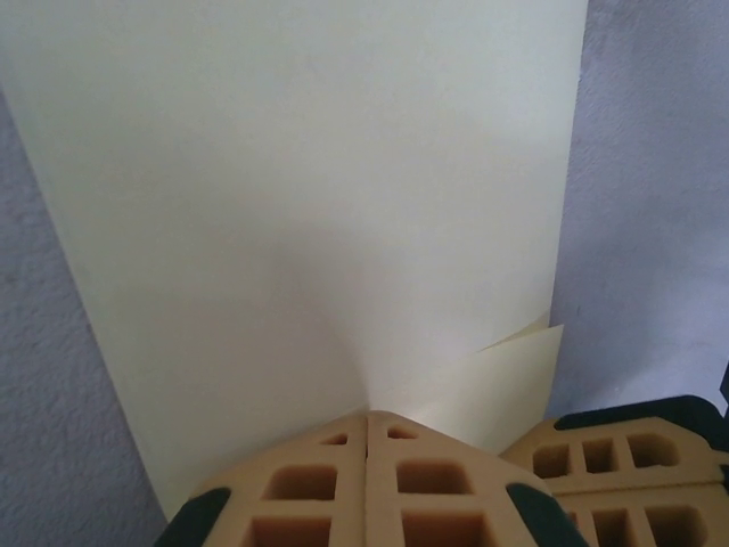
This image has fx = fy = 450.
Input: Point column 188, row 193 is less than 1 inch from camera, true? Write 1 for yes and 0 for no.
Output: 0
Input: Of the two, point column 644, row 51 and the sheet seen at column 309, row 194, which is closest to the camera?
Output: the sheet seen at column 309, row 194
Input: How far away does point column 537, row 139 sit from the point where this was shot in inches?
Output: 3.8 inches
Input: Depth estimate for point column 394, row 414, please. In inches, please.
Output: 3.5 inches
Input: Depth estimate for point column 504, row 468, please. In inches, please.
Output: 2.6 inches
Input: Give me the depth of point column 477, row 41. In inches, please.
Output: 3.2 inches
